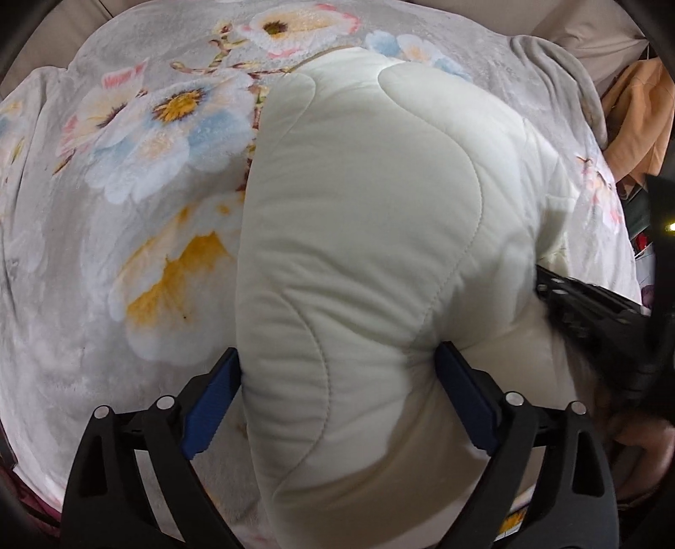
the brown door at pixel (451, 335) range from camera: Not visible
the cream-white quilted padded jacket at pixel (362, 220) depth value: 9.7 cm
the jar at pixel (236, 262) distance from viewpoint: No jar in this image
